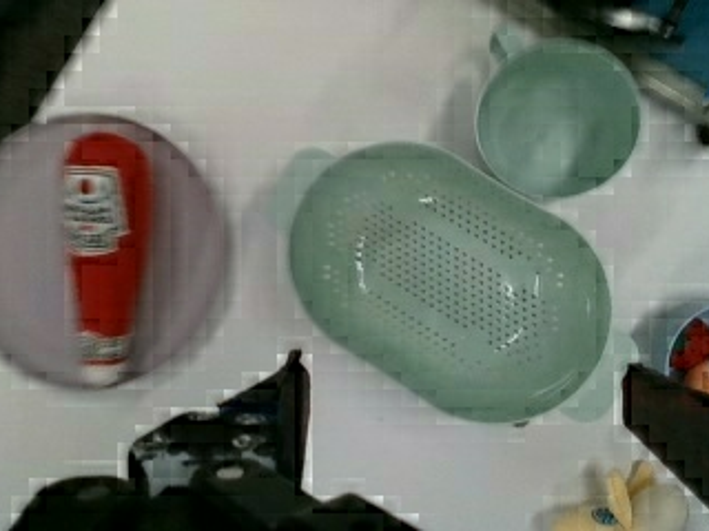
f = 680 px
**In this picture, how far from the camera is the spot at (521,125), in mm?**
593 millimeters.

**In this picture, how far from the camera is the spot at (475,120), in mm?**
570 millimeters.

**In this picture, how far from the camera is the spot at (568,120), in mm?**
588 millimeters.

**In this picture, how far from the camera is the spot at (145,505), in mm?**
96 millimeters.

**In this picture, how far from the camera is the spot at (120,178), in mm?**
518 millimeters.

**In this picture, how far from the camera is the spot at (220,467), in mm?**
104 millimeters.

